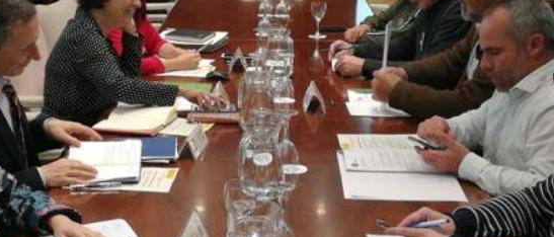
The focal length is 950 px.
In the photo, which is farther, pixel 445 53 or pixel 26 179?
pixel 445 53

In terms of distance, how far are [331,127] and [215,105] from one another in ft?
1.29

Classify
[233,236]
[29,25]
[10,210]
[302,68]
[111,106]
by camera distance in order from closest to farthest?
[233,236] → [10,210] → [29,25] → [111,106] → [302,68]

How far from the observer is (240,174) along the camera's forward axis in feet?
7.57

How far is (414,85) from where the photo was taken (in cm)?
309

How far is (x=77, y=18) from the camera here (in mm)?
3342

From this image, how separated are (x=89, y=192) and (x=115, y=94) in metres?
0.90

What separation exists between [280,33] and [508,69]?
1633 millimetres

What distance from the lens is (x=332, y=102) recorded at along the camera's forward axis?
3.31 metres

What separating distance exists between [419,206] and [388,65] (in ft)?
5.19

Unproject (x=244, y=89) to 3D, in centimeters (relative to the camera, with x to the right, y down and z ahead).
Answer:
(-10, -9, 302)

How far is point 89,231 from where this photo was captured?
196cm

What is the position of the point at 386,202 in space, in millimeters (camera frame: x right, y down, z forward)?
(255, 196, 2257)

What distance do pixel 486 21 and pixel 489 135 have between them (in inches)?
13.8

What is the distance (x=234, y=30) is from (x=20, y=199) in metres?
2.71

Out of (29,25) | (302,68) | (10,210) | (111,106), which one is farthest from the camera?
(302,68)

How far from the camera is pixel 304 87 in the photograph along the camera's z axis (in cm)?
354

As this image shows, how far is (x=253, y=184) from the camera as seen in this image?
2.20 metres

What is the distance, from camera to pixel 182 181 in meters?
2.37

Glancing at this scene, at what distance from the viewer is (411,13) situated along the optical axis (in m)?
4.66

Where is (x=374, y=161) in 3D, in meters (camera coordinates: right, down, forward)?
(0.25, 0.11, 2.54)

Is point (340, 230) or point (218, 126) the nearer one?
point (340, 230)

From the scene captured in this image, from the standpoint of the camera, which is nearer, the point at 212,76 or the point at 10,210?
the point at 10,210
